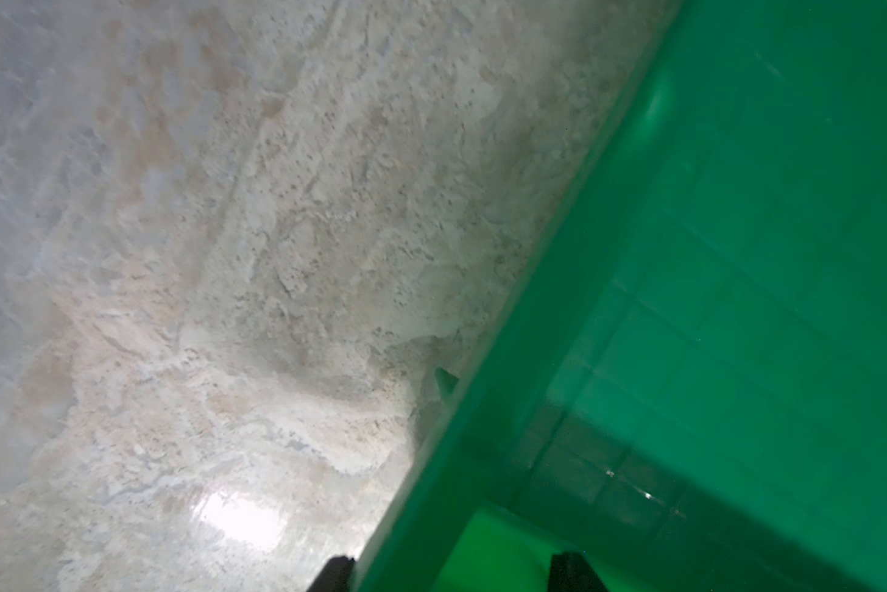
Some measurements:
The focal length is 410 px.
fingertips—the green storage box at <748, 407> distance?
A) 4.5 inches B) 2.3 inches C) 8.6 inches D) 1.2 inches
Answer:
A) 4.5 inches
